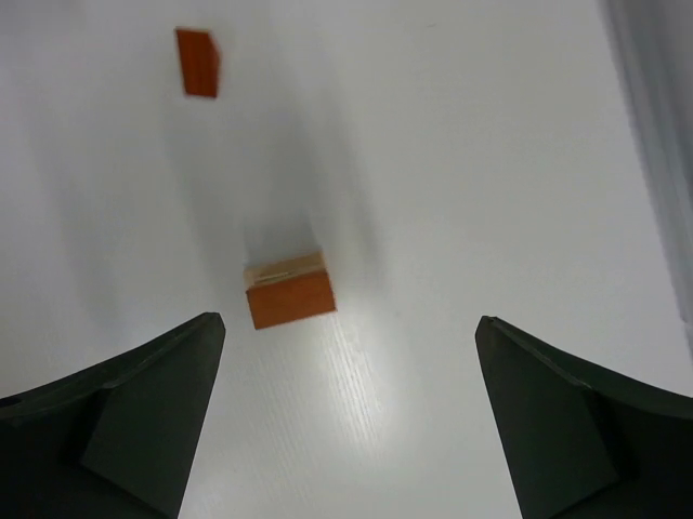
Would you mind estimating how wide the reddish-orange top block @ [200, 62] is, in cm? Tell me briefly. Around 3.2 cm, I'd say.
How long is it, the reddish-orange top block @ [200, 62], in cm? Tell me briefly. That's around 5.4 cm.
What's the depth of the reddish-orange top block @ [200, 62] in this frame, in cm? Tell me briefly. The camera is 36.1 cm from the reddish-orange top block @ [200, 62].
